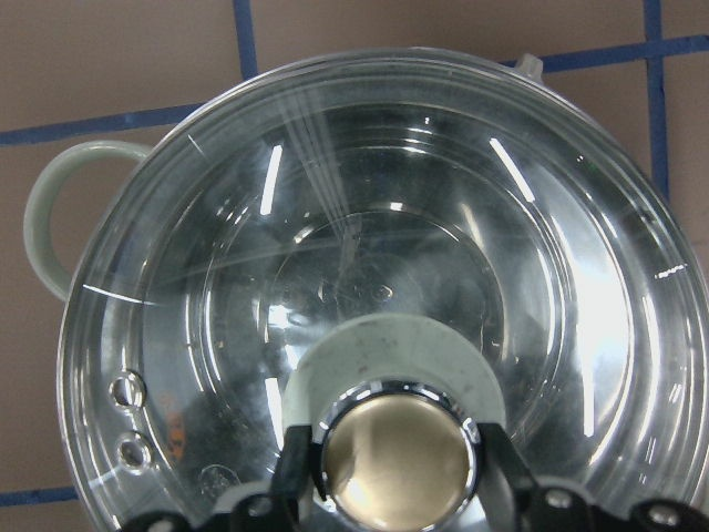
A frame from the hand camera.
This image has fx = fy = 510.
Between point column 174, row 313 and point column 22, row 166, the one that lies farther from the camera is point column 22, row 166.
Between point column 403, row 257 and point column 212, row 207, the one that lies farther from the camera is point column 403, row 257.
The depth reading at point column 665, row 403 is 20 cm.
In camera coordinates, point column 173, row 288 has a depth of 21 cm.
